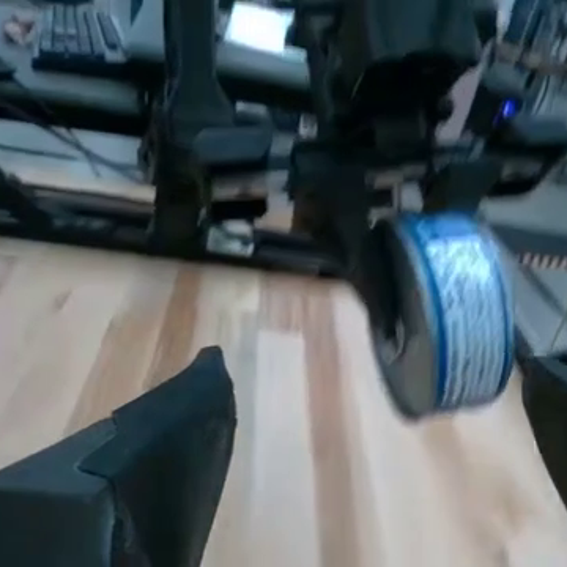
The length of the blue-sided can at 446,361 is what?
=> ~2.9 inches
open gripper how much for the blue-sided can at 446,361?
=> ~1.6 inches
